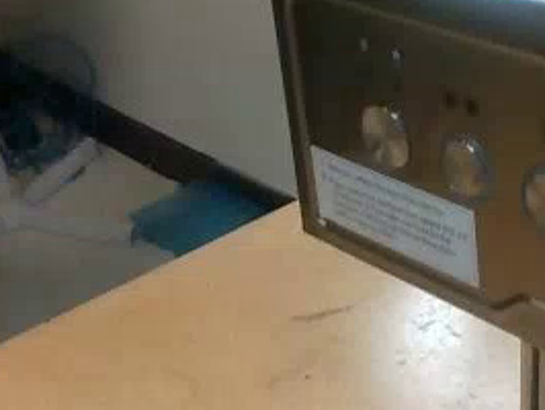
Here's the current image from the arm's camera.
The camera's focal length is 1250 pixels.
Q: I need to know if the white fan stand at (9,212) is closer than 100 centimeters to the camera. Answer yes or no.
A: no
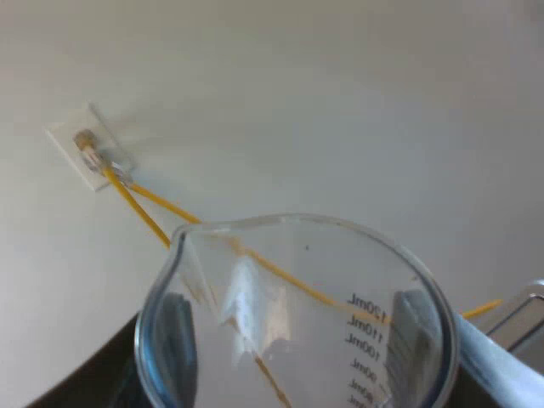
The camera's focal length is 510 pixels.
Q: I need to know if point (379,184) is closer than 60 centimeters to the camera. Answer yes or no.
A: no
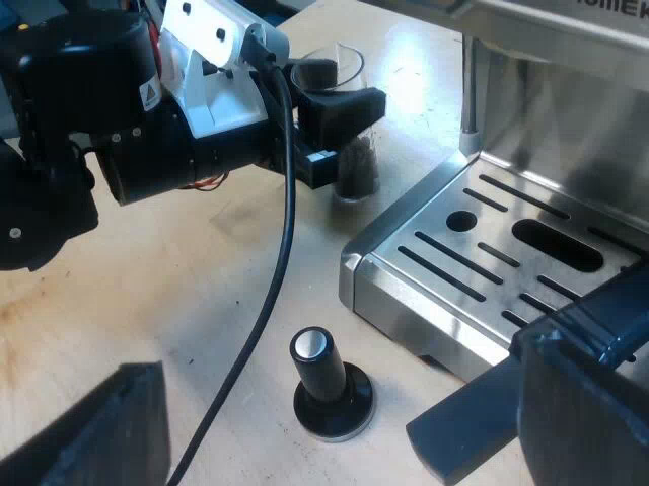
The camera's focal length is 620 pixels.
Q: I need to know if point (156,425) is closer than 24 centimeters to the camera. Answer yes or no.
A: yes
